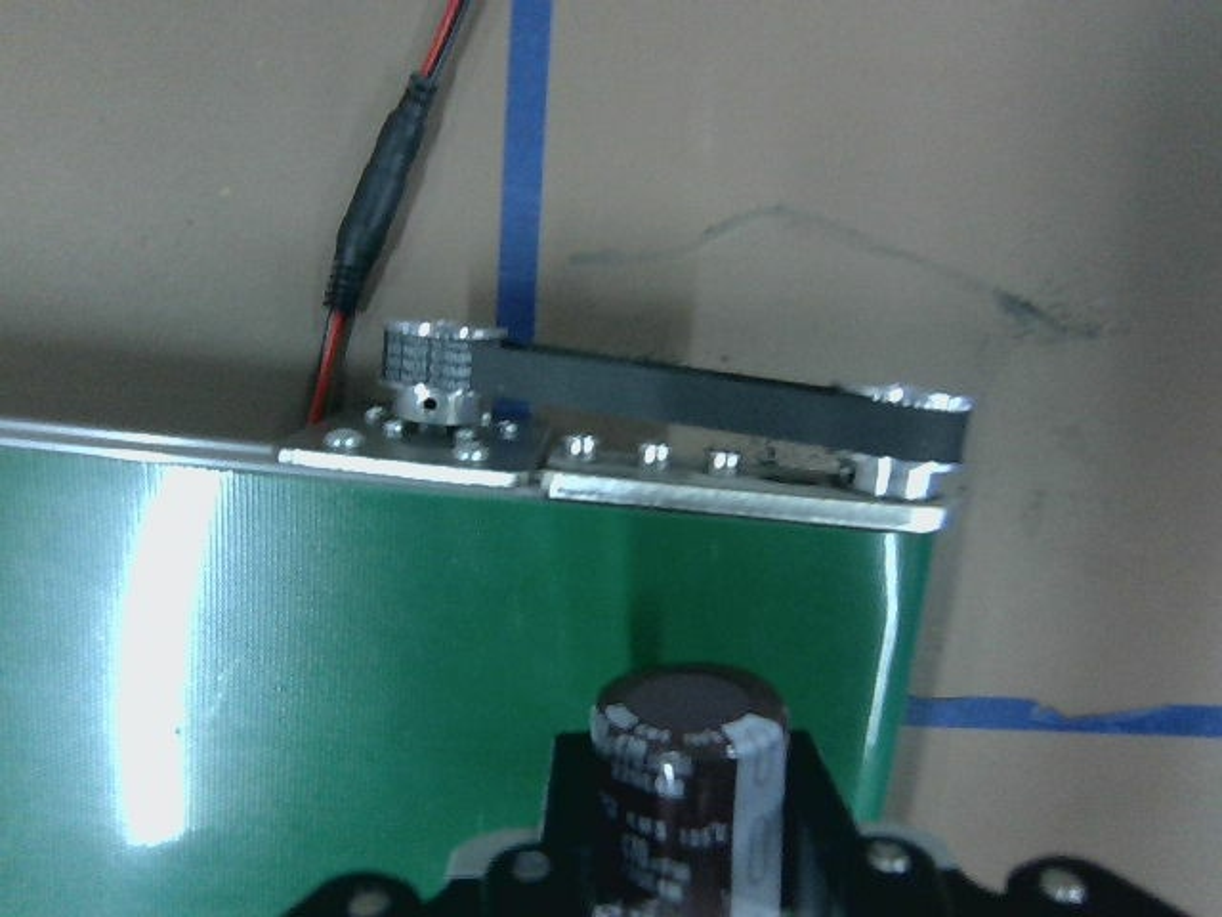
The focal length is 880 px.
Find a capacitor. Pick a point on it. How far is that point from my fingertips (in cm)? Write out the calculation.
Where the fingertips would meet: pixel (682, 784), depth: about 16.0 cm
Capacitor: pixel (690, 736), depth: about 12.8 cm
Ahead = object depth - fingertip depth = 12.8 - 16.0 = -3.2 cm
Right of the fingertips: about -0.1 cm
Down from the fingertips: about -1.9 cm
Distance = sqrt(ahead^2 + right^2 + down^2) = sqrt((-3.2)^2 + (-0.1)^2 + (-1.9)^2) = 3.7 cm
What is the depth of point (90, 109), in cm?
21.1
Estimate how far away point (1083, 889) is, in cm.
10.2
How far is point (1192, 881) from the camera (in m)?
0.259
